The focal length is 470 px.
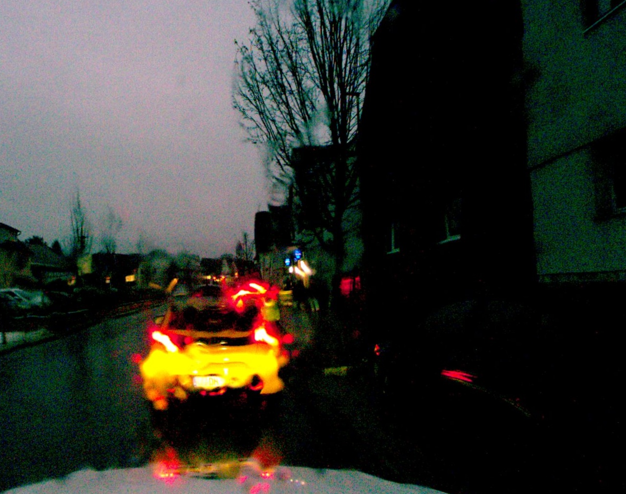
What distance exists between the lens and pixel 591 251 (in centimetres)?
843

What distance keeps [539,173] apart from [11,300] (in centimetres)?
1789

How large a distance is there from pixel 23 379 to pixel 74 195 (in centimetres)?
1745

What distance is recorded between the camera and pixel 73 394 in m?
6.19

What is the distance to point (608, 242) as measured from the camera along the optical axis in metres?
8.09

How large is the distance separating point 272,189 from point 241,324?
4572 mm

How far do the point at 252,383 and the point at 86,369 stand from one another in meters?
4.44

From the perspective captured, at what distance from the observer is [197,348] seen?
5.51 meters

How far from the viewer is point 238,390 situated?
553 cm

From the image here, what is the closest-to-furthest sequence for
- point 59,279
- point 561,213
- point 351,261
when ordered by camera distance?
point 561,213 < point 351,261 < point 59,279

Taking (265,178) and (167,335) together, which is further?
(265,178)

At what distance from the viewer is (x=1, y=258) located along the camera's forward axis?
43381 mm

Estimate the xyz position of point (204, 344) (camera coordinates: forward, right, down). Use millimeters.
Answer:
(5557, -1347, 1165)

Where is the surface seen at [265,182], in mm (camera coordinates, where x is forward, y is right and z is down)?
(10088, -1083, -1338)

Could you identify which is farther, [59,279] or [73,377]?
[59,279]

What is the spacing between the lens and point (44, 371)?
8.07 meters

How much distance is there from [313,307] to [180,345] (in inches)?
702

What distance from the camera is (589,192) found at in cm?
850

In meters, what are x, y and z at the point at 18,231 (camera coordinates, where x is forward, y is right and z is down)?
(51.35, -35.81, -2.19)

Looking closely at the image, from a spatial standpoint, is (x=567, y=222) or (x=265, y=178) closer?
(x=567, y=222)

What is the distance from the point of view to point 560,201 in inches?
360

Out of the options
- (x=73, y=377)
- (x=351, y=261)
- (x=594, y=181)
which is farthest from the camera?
(x=351, y=261)

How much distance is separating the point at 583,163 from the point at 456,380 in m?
6.00
